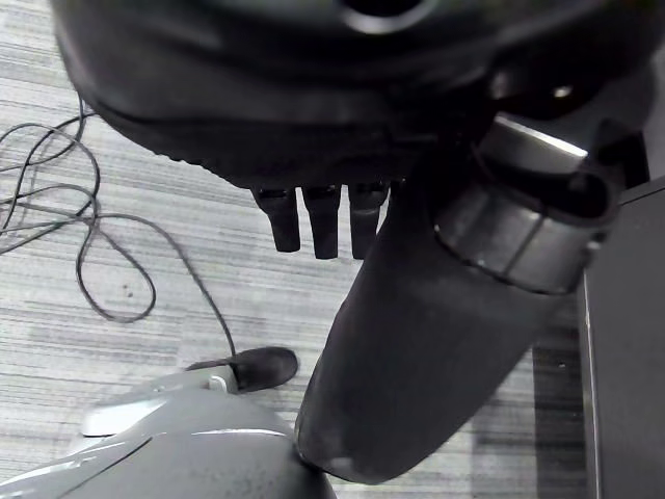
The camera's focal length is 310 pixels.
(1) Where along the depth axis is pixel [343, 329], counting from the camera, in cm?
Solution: 6.7cm
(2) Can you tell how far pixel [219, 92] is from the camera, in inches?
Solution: 1.8in
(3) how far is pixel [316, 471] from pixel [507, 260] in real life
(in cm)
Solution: 17.1cm
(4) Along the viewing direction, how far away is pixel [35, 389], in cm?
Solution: 51.0cm
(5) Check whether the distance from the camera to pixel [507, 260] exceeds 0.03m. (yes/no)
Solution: yes
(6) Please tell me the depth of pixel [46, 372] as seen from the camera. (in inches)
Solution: 20.3in
